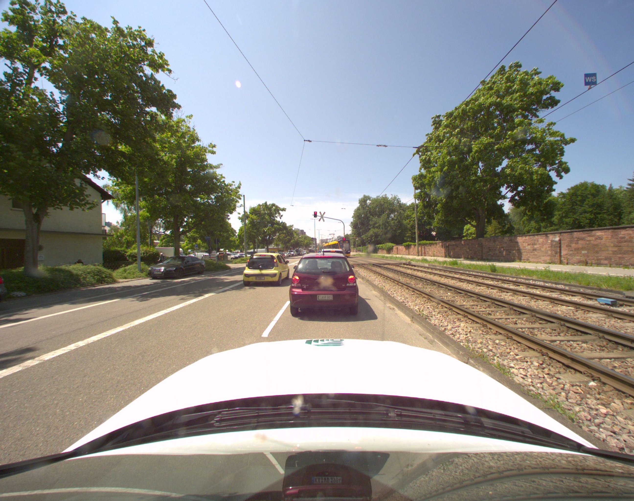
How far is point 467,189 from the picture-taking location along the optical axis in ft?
65.5

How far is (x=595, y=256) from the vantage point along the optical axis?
41.9ft

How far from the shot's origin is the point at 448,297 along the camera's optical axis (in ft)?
25.1

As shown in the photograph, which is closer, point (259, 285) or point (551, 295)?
point (551, 295)

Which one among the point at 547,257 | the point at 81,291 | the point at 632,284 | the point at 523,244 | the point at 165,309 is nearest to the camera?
the point at 165,309

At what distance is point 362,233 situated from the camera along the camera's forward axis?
75385 millimetres

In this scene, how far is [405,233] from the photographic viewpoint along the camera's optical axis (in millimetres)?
77481

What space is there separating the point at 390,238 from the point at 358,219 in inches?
443

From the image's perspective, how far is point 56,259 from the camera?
17.2m

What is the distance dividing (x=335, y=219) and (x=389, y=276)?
1735cm

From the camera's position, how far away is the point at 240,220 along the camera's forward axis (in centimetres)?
4132

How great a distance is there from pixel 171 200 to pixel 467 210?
1144 inches

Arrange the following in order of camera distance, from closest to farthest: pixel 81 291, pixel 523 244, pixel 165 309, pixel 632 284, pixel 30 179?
pixel 165 309 < pixel 632 284 < pixel 30 179 < pixel 81 291 < pixel 523 244

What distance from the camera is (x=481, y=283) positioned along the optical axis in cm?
962

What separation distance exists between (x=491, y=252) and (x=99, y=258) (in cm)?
3372

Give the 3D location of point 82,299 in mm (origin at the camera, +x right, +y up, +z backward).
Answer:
(-9172, -1886, -9097)

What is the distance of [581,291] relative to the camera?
7.21 m

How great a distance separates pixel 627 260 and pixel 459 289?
10332mm

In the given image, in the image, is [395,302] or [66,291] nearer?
[395,302]

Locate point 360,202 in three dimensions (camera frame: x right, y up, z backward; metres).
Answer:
(11.84, 14.09, -72.64)

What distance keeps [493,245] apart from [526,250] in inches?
136

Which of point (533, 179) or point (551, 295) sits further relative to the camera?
point (533, 179)

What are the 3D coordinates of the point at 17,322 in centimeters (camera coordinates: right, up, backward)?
(-739, -176, -578)
